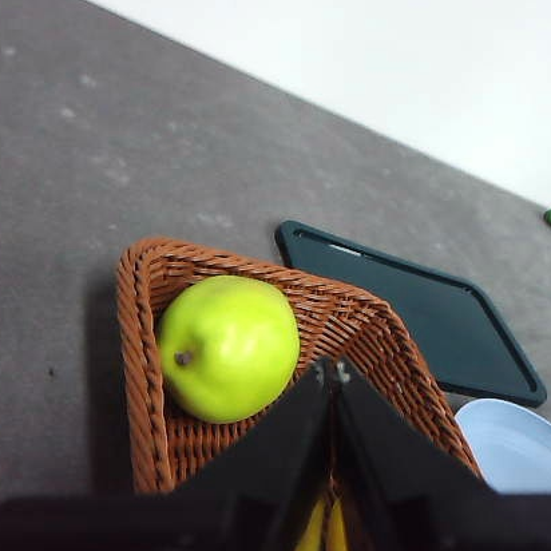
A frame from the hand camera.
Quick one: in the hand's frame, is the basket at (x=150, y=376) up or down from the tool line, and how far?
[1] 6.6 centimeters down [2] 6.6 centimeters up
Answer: 1
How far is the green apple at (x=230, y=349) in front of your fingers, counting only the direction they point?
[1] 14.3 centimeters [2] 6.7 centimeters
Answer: 1
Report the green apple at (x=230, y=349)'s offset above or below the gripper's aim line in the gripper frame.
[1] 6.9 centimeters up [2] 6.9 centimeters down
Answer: 2
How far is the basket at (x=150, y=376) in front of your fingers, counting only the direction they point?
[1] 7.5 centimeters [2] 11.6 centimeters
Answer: 2
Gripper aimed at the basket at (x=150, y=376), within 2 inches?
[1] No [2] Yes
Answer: 1
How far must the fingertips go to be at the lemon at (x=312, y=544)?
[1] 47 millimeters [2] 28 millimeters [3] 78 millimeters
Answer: 2
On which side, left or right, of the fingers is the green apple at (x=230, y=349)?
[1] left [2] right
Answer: 1
